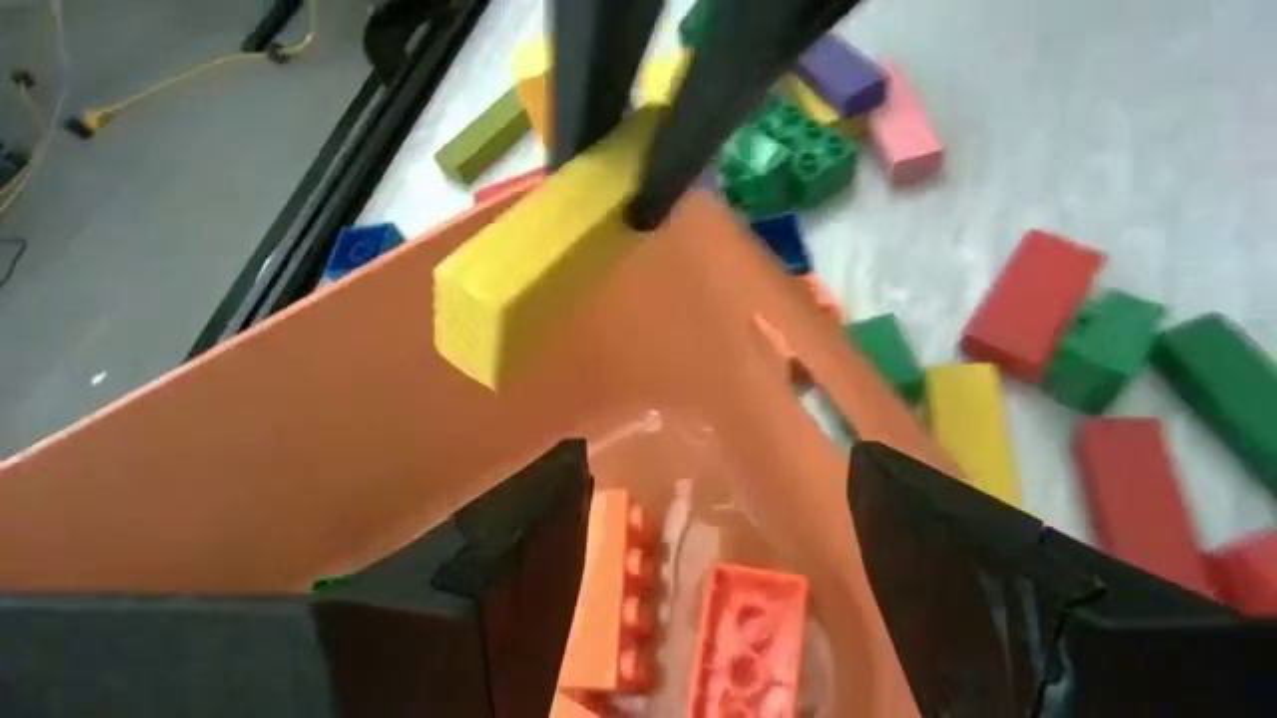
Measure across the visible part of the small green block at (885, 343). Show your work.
Physical size ≈ 3.1 cm
Edges: (864, 320), (922, 383)
Size in pixels = √((922 − 864)² + (383 − 320)²) = 86 px
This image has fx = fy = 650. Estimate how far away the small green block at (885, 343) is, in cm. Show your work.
Depth = focal length × physical size / size in pixels = 650 × 3.1 / 86 = 23.4 cm
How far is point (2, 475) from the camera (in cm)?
17.6
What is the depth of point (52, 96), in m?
2.431
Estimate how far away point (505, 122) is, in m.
0.383
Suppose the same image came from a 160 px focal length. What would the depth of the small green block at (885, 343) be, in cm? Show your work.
Depth = focal length × physical size / size in pixels = 160 × 3.1 / 86 = 5.8 cm
